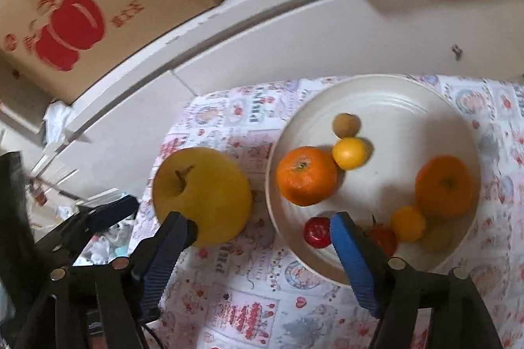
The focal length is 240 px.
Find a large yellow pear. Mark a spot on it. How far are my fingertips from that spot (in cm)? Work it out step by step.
Where the fingertips would meet: at (260, 217), depth ≈ 12.9 cm
Large yellow pear: at (199, 183), depth ≈ 18.2 cm
Forward = object depth - fingertip depth = 18.2 - 12.9 = 5.3 cm
Right of the fingertips ≈ -4.7 cm
Down from the fingertips ≈ -1.2 cm
Straight-line distance = sqrt(forward^2 + right^2 + down^2) = sqrt(5.3^2 + (-4.7)^2 + (-1.2)^2) = 7.2 cm
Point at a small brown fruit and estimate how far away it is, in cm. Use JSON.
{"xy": [347, 125], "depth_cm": 21.0}
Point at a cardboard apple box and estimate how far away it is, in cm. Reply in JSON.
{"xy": [127, 10], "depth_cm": 23.8}
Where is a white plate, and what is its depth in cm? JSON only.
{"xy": [410, 125], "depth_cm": 19.4}
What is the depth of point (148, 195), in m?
0.30
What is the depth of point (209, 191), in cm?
18.0
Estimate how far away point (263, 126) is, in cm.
27.6
